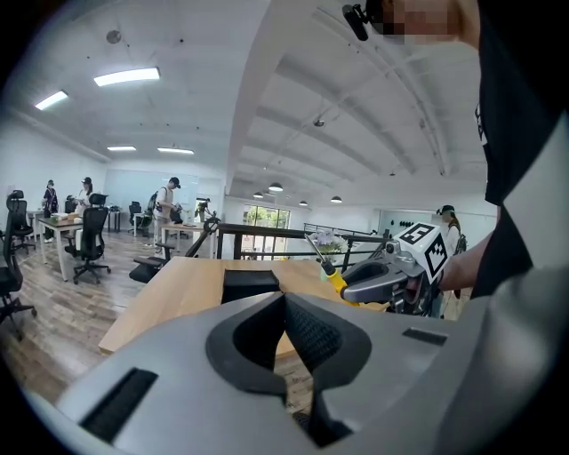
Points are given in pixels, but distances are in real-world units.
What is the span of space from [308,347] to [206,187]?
5.903 meters

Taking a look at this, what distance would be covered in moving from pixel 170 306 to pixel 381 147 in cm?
537.7

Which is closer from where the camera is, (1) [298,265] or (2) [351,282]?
(2) [351,282]

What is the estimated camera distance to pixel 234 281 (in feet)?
1.780

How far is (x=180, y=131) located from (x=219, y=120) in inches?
64.77

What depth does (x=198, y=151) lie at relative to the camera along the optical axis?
13.620 ft

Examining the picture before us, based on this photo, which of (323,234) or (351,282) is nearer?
(351,282)

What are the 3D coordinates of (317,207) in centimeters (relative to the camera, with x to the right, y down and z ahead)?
(175.2, -106.5, 685.9)

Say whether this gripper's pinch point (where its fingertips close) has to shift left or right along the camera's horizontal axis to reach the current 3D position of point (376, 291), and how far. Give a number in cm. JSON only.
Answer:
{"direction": "right", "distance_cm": 13.0}

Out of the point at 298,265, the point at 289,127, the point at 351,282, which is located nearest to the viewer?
the point at 351,282

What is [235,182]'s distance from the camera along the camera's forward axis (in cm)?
626.5

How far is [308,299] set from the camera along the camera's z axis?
98mm

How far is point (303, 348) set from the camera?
72mm

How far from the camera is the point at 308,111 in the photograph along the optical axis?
266.9cm

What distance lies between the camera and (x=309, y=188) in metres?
6.832

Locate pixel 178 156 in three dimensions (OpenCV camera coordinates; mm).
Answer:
(-4106, -2757, 4041)

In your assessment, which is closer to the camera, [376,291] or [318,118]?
[376,291]

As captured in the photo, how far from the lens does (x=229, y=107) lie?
101.95 inches

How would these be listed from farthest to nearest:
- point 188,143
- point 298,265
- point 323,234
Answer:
1. point 188,143
2. point 298,265
3. point 323,234

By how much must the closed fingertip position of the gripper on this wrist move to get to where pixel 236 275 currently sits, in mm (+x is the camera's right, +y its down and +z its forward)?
(-232, 175, 485)

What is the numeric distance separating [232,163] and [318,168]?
12.127 ft

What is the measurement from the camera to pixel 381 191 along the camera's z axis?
5178 millimetres

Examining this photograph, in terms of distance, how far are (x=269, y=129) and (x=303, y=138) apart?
3.539 feet

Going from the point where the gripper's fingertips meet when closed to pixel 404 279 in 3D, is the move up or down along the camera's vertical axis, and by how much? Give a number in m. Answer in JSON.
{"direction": "down", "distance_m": 0.024}

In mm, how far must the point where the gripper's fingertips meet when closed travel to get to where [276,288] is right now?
518

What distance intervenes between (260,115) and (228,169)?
5.408ft

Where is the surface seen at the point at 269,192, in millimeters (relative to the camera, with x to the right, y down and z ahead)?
(-721, -1764, 6516)
